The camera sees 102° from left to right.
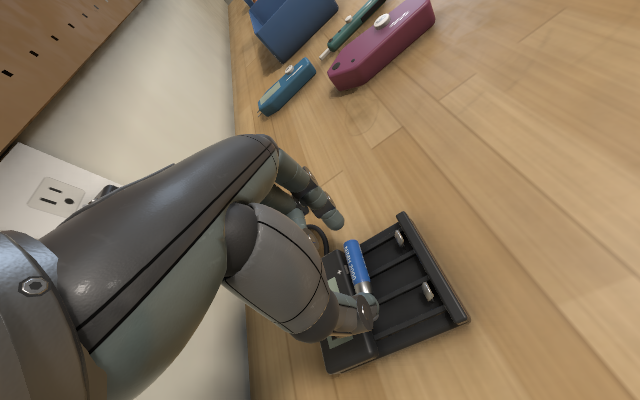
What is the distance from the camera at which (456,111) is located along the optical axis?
0.840 feet

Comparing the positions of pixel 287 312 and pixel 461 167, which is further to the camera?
pixel 461 167

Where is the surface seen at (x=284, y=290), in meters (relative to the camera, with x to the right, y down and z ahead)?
(-0.013, 0.033, 0.093)

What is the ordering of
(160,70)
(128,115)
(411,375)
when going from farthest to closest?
(160,70) → (128,115) → (411,375)

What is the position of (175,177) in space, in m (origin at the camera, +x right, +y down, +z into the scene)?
(-0.045, -0.007, 0.081)

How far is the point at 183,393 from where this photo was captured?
213 millimetres

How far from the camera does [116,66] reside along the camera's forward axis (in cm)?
37.8

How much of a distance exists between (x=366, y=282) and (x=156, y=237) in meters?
0.169

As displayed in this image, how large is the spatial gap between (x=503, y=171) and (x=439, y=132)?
0.073 meters

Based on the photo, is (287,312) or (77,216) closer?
(77,216)

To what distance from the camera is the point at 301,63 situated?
453 millimetres

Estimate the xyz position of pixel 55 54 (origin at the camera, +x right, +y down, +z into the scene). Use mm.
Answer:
(-290, -159, 283)

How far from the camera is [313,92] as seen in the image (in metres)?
0.437

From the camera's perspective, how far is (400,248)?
0.215 m

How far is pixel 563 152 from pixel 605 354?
0.425 ft

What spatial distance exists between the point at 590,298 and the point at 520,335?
1.71 inches

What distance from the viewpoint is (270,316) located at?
10.0cm

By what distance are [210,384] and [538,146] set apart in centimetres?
34.1

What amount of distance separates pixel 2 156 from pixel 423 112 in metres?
0.378

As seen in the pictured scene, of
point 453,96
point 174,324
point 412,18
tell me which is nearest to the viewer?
point 174,324

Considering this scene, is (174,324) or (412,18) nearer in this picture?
(174,324)

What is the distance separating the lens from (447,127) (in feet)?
0.834

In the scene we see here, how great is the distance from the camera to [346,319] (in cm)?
13.3
